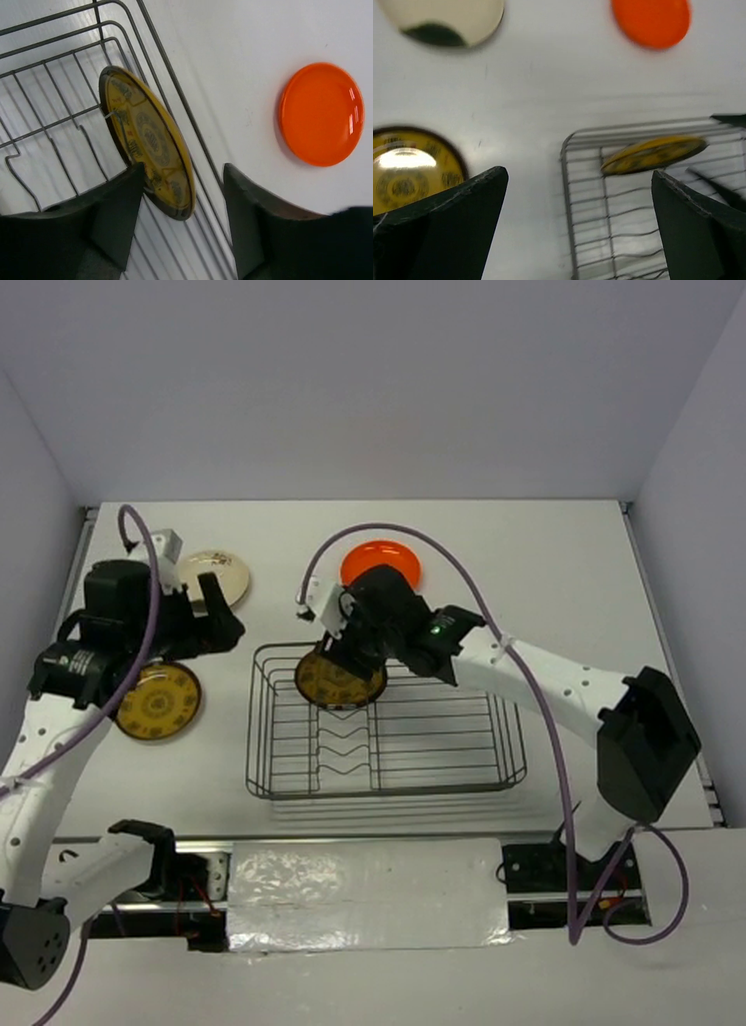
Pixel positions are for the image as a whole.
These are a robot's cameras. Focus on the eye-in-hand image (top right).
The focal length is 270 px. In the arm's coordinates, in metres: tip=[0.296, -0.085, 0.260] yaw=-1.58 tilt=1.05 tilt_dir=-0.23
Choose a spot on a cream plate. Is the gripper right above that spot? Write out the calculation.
Cream plate: at (442, 10)
Spot straight below the gripper: (522, 176)
Offset right in the image ~ -0.115 m
Offset up in the image ~ 0.219 m
Image right, in the arm's axes = (cos(yaw), sin(yaw)) = (cos(-1.58), sin(-1.58)) = (-0.009, -1.000)
Image up, in the arm's axes = (-sin(yaw), cos(yaw)) = (1.000, -0.009)
Move = offset right * image right + offset up * image up = -0.115 * (-0.009, -1.000) + 0.219 * (1.000, -0.009) = (0.220, 0.113) m
Goal = tip + move = (0.296, -0.085) + (0.220, 0.113) = (0.516, 0.028) m
Length of the move = sqrt(0.220**2 + 0.113**2) = 0.247 m
Lined up (within 0.02 m)? 0.247 >= 0.02, so no
